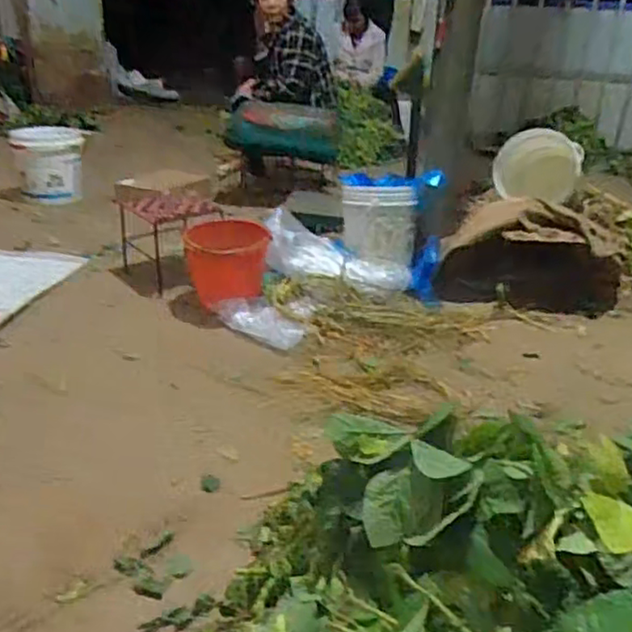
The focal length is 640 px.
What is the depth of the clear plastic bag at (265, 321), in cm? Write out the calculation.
Opposite edges: (220, 302), (303, 338)
True span ≈ 24.3 cm
Span in the image = sqrt((303 - 220)^2 + (338 - 302)^2) = 90 px
Depth = focal length * true span / span in the image = 640 * 24.3 / 90 = 172.8 cm
